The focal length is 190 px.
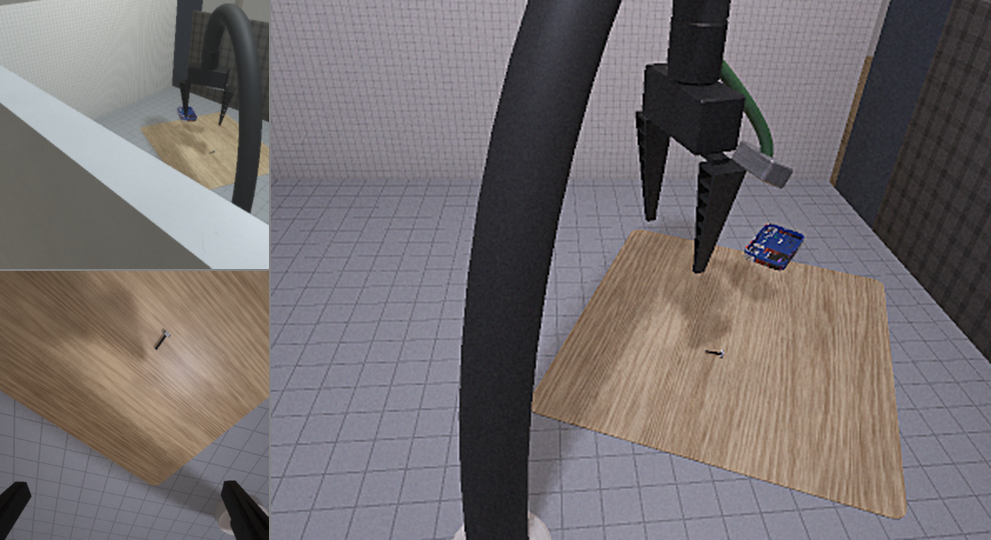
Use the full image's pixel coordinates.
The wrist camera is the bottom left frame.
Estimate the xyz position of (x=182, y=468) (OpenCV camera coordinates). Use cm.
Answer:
(8.0, 10.6, 31.0)

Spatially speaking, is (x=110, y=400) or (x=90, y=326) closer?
(x=90, y=326)

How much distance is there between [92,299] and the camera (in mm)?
207

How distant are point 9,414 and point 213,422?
0.29m

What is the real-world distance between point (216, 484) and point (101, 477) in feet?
0.66

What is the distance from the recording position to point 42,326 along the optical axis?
22.1 centimetres

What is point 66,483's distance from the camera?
33.0 cm

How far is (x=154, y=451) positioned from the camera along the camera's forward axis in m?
0.29

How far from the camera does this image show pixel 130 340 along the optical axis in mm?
224

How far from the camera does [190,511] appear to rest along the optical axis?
35.4 centimetres

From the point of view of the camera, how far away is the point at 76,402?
0.856 feet

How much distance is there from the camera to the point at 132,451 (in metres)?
0.29

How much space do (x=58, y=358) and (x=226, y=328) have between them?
0.20 m

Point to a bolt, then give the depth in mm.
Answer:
[162, 339], 216 mm

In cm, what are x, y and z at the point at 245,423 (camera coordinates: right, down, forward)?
(16.2, 2.6, 26.9)

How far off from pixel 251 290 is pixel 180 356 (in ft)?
0.33
